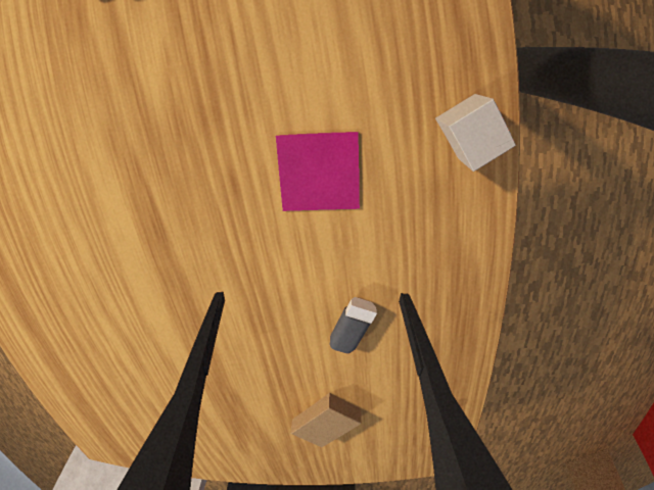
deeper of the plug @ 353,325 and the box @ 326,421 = The box.
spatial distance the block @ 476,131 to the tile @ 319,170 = 4.5 inches.
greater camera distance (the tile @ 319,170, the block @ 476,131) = The tile.
